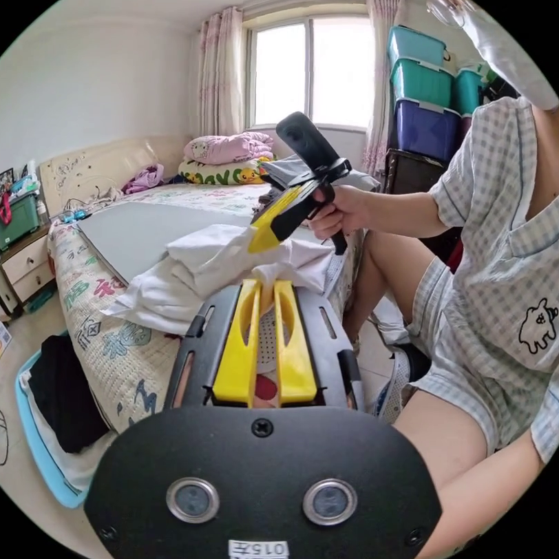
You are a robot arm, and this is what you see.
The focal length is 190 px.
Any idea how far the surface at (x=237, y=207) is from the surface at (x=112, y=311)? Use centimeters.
71.0
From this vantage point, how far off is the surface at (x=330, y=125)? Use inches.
61.8
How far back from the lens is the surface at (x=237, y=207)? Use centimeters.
85.9
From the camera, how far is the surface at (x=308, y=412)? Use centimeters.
5.1
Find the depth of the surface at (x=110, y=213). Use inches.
37.8
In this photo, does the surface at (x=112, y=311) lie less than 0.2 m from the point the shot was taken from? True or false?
false
